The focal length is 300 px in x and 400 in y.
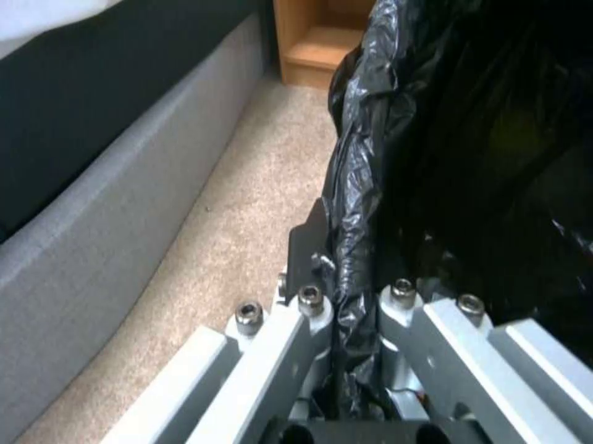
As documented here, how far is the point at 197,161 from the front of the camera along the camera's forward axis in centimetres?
62.5

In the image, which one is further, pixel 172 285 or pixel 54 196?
pixel 172 285

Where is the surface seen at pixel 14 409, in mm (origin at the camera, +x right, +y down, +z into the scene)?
(-367, 180, 390)

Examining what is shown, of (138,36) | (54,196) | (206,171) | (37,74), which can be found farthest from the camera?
(206,171)

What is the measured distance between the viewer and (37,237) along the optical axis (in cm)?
36.3

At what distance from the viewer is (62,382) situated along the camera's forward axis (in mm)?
433

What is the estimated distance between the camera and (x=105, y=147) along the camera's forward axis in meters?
0.44

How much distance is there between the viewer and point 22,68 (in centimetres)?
33.0

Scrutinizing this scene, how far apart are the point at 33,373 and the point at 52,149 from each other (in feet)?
0.73

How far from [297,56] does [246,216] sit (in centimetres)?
43.8

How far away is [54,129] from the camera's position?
1.222 feet

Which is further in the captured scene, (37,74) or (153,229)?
(153,229)

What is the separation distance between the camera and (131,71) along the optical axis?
45.4 centimetres

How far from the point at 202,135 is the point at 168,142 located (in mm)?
110

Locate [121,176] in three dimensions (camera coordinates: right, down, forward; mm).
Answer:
(-256, -54, 440)

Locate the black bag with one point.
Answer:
[359,203]

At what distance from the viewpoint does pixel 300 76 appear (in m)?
0.88

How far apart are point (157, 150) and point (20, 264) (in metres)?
0.22
